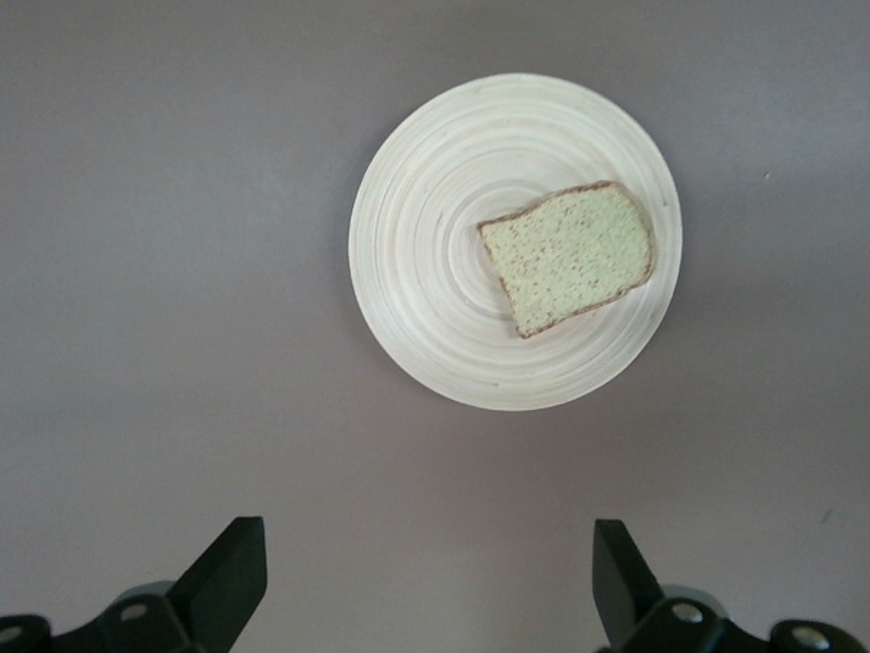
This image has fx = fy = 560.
(1) Sideways move to line up with the toast at 570,258, please.
Solution: right by 4.2 in
(2) Under 20 in from my fingertips to the plate at 430,279? True or false?
Solution: true
(3) In gripper-forward terms, how far away is the toast at 570,258 from the tips?
Solution: 14.1 in
(4) My hand camera: how far up or down to the toast at 570,258 from my aim?
Solution: up by 4.2 in
